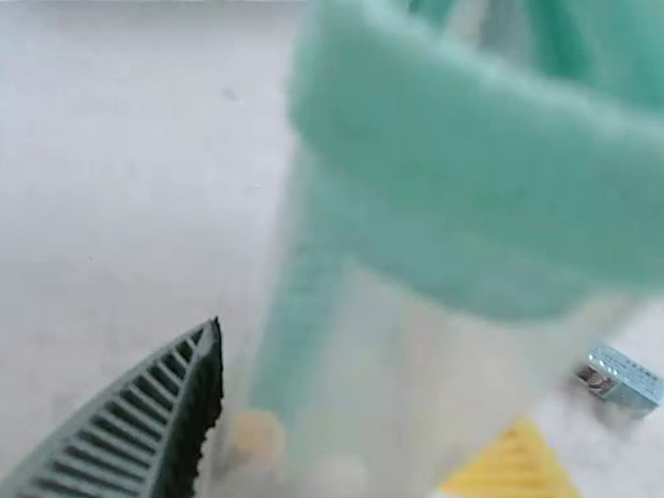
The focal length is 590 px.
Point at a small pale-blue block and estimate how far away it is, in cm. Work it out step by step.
Pixel: (620, 376)
Edge pixels: (609, 403), (634, 361)
Span in the image = sqrt((634 - 609)**2 + (403 - 361)**2) = 49 px
Real span ~ 2.2 cm
Depth = focal length * real span / span in the image = 590 * 2.2 / 49 = 26.5 cm
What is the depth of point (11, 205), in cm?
30.1
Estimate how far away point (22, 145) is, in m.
0.330
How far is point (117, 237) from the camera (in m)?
0.293
